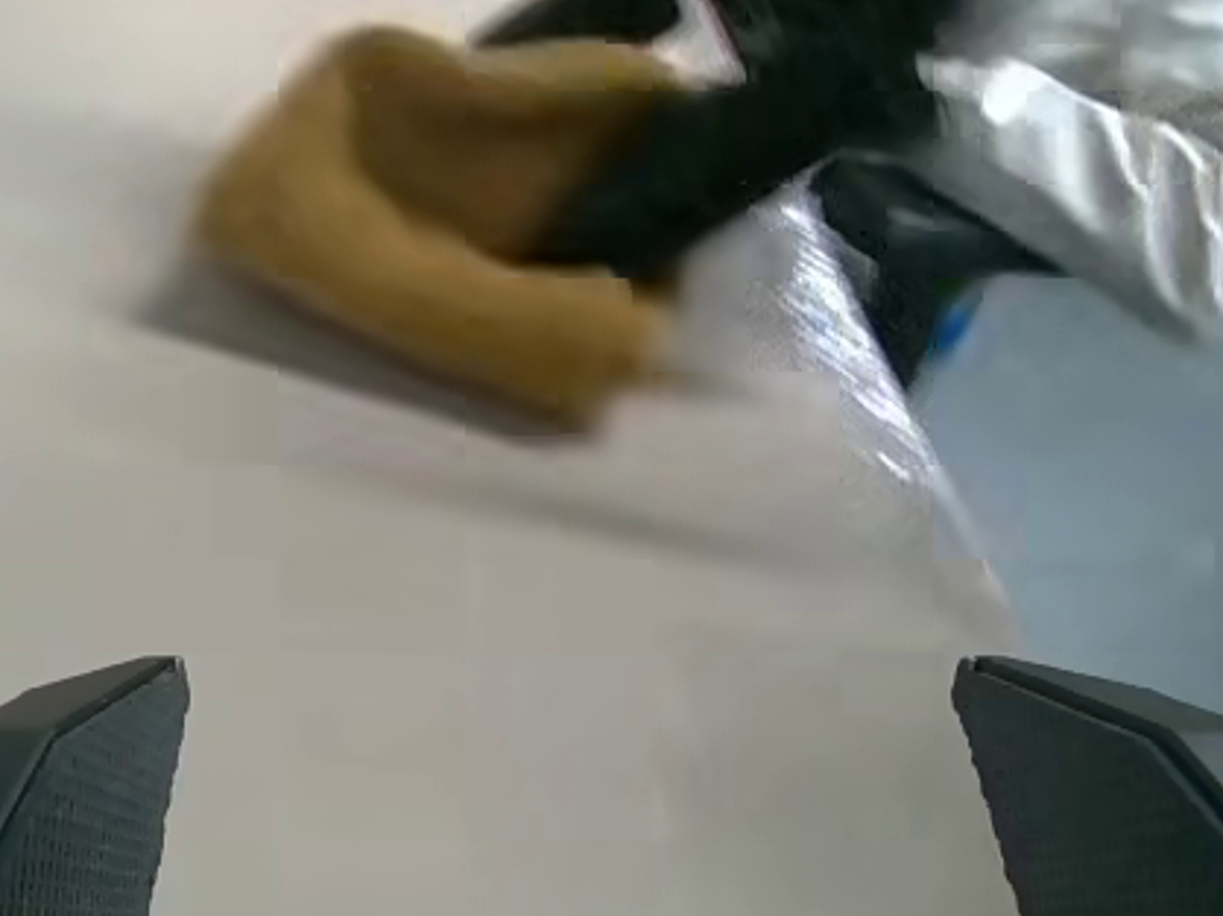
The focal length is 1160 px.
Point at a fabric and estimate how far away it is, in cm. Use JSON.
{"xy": [411, 165], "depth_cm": 20.1}
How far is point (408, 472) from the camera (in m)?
0.187
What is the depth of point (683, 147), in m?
0.203
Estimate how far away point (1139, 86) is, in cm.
80.8
